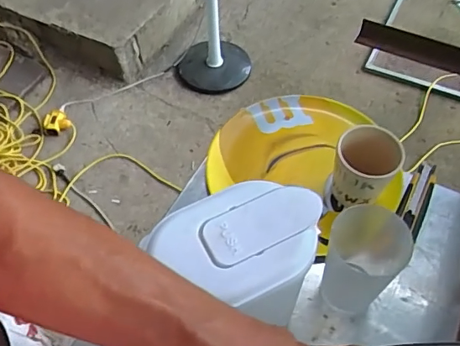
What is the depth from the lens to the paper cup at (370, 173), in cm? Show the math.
Opposite edges: (364, 124), (364, 204)
Actual size across the view ≈ 9.4 cm
Size in the image = 204 - 124 = 80 px
Focal length ≈ 480 px
Depth = focal length * actual size / size in the image = 480 * 9.4 / 80 = 56.4 cm
